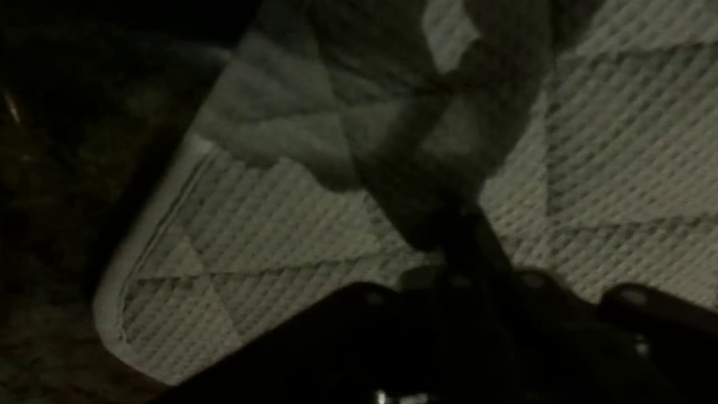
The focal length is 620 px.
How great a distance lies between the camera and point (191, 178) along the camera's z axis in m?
0.16

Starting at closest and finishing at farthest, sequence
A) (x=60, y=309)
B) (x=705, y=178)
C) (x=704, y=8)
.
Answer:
(x=704, y=8) → (x=705, y=178) → (x=60, y=309)

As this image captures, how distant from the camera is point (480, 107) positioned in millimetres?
156

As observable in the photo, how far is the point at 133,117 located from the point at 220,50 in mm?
32

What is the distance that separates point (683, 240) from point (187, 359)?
162mm

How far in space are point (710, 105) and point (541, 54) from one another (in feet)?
0.16

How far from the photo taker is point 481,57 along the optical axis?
14.8 centimetres

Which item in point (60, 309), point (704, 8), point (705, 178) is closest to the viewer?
point (704, 8)

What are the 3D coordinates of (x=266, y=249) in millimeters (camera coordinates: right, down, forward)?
(-27, 14, 179)

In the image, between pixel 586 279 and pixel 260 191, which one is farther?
pixel 586 279

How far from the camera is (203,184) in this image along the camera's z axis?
16.5 centimetres

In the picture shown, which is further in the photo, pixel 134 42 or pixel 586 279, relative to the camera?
pixel 586 279

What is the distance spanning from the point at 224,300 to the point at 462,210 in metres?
0.08

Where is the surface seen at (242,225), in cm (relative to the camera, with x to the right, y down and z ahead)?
(-3.3, 0.7, 17.4)

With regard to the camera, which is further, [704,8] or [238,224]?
[238,224]

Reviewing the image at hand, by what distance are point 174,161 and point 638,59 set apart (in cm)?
11.9

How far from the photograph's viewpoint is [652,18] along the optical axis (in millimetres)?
144

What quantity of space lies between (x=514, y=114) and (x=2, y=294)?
17.0 centimetres

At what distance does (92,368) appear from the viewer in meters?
0.24

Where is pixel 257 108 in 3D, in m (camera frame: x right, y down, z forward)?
(-0.025, -0.023, 0.152)

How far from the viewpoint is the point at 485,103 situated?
0.16m

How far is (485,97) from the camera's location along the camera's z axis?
155mm

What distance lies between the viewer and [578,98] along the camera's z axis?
156 millimetres
